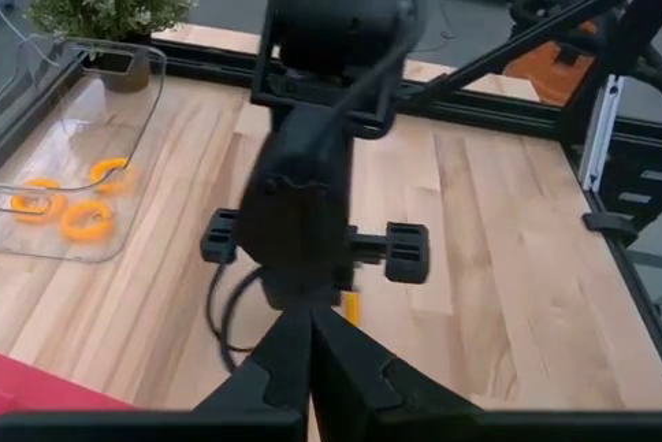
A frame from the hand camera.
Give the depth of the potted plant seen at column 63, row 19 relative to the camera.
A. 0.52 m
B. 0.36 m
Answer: A. 0.52 m
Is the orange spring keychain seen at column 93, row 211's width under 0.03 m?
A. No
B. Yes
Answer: A. No
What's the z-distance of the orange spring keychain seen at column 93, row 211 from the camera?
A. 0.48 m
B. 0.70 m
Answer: A. 0.48 m
